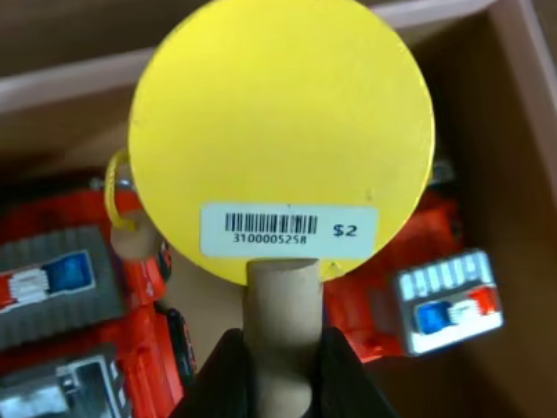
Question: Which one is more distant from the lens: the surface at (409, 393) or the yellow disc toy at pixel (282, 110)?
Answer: the surface at (409, 393)

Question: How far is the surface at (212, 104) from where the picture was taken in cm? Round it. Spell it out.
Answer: seven centimetres

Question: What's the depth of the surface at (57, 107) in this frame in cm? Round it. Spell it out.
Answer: twelve centimetres

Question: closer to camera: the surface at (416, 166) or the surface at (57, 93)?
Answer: the surface at (416, 166)

